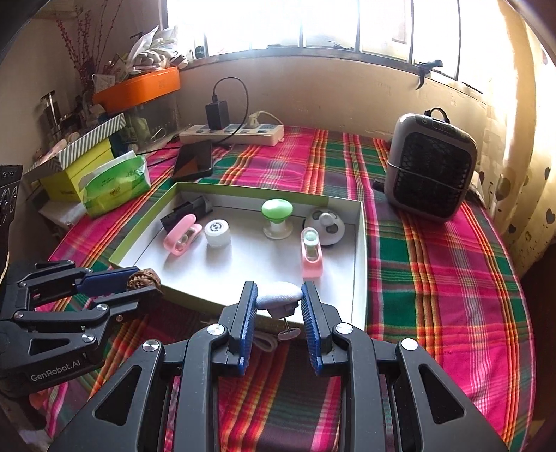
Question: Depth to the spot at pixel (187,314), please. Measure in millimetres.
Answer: The camera is 173 mm from the spot at pixel (187,314).

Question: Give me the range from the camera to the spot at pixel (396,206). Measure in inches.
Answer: Estimated at 10.5 in.

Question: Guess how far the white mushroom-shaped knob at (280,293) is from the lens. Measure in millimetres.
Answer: The camera is 105 mm from the white mushroom-shaped knob at (280,293).

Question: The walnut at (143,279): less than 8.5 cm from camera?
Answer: Nope

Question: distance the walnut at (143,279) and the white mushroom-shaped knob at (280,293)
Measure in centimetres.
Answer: They're about 10.1 cm apart.

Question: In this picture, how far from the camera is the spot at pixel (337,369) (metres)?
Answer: Roughly 0.063 m.

